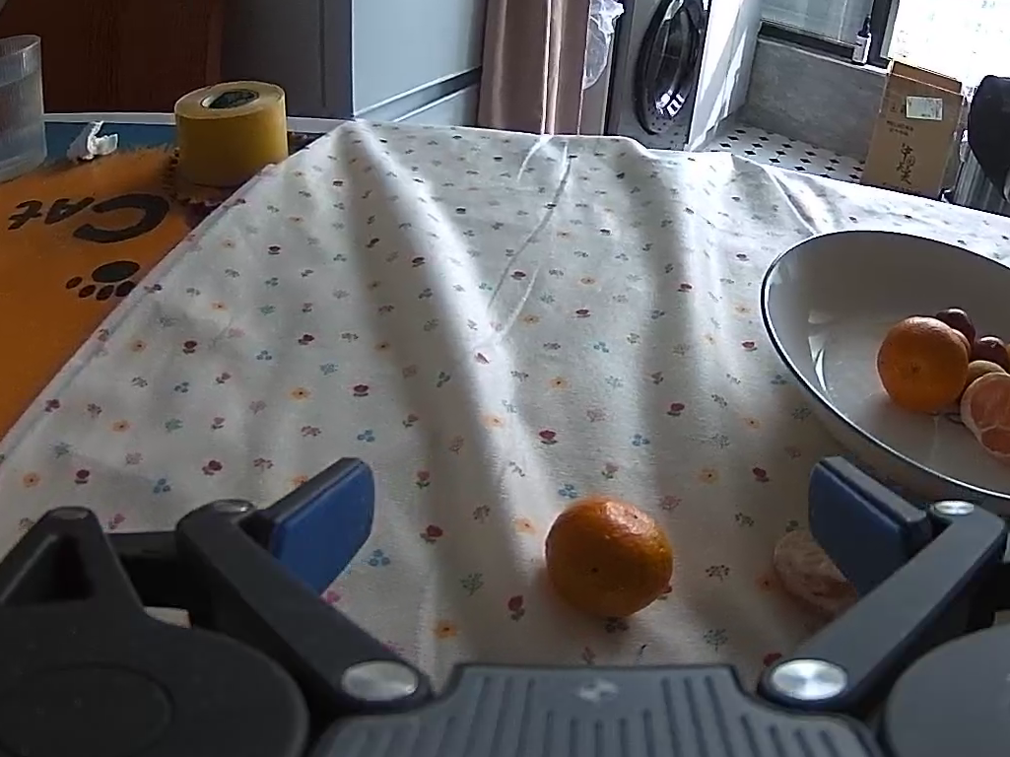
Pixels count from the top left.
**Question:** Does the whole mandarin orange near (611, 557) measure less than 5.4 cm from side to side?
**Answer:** Yep.

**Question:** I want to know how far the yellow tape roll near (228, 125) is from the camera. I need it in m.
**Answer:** 0.426 m.

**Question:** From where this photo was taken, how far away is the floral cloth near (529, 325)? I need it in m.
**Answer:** Close to 0.350 m.

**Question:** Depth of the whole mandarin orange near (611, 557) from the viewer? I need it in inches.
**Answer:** Around 8.1 in.

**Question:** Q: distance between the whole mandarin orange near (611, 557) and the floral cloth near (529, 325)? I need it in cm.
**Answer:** Approximately 16.1 cm.

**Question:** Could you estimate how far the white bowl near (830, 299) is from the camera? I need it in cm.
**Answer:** Depth: 35.8 cm.

